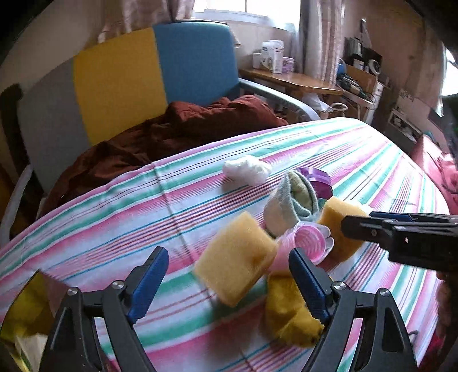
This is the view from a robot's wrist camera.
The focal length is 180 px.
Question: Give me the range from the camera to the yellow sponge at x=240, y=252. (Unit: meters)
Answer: 0.108 m

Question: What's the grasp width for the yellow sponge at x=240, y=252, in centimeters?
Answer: 5.1 cm

